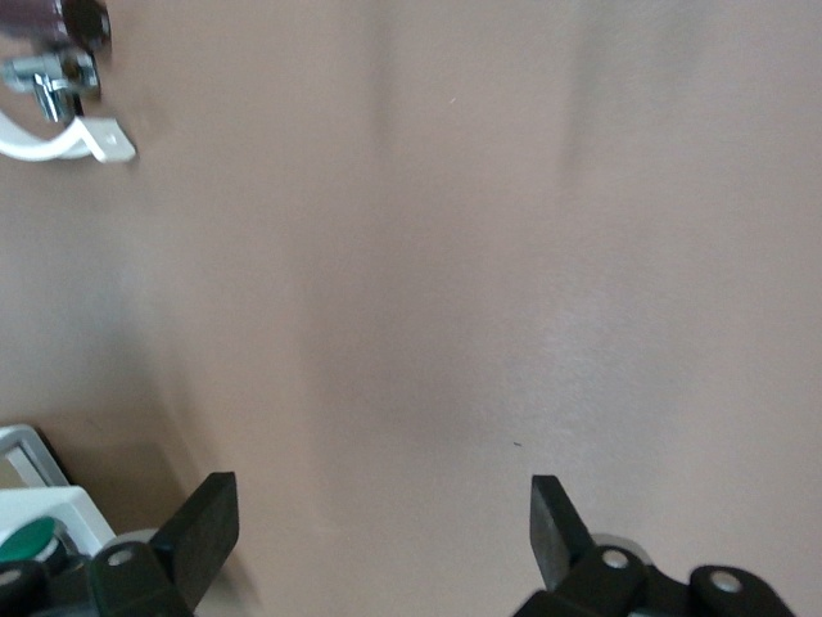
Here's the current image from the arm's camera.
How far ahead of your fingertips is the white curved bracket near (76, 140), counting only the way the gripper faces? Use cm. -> 14.6 cm
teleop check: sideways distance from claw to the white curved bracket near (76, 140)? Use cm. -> left 19.3 cm
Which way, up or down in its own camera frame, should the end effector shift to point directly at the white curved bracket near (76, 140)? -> up
